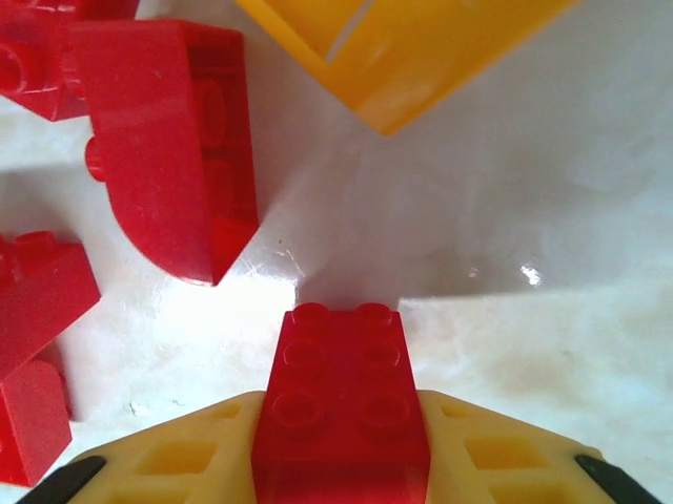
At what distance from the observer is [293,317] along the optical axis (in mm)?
109

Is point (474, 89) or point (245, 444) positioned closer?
point (245, 444)

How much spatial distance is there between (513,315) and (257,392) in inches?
2.85

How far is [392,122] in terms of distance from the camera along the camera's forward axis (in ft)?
0.207

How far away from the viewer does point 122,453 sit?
6.5 cm

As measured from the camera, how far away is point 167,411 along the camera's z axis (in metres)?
0.145

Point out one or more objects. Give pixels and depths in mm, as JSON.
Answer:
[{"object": "red brick", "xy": [342, 389], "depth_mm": 87}]

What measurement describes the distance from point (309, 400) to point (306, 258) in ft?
0.139

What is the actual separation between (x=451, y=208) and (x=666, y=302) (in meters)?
0.064

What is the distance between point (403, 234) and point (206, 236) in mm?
51

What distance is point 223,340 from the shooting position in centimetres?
12.9

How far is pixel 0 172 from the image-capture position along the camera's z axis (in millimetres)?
112

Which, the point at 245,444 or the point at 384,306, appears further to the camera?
the point at 384,306

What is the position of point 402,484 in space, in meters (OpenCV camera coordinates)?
(0.012, 0.041, 0.073)

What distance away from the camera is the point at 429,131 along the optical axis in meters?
0.096

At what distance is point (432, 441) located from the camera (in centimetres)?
7.3

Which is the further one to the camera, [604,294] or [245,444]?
[604,294]

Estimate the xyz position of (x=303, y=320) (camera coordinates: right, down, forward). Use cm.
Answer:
(-0.9, 1.7, 10.8)
